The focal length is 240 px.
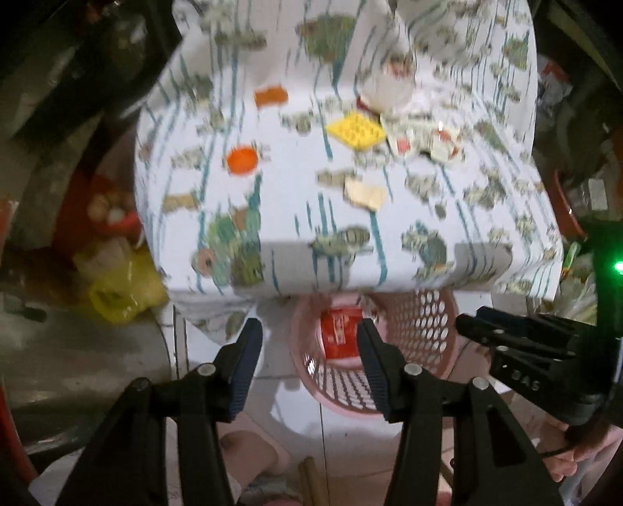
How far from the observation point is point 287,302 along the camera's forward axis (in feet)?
1.670

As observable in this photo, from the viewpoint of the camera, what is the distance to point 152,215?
0.647ft

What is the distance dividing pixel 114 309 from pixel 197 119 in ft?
0.993

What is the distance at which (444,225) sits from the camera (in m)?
0.206

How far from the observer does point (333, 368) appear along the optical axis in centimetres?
46.3

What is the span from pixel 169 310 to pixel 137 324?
0.083 m

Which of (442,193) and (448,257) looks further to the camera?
(442,193)

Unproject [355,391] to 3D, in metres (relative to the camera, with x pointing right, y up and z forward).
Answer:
(0.075, -0.209, 0.343)

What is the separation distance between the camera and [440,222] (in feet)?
0.680

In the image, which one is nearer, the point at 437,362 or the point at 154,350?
the point at 437,362

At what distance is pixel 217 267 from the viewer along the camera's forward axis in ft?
0.620

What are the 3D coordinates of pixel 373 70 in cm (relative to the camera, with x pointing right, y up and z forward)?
(8.9, 26.4, 24.1)

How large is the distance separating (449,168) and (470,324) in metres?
0.180

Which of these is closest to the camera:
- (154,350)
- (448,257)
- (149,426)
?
(149,426)

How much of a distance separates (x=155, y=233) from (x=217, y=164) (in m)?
0.093

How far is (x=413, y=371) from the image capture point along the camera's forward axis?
7.3 cm

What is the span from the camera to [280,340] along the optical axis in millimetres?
490
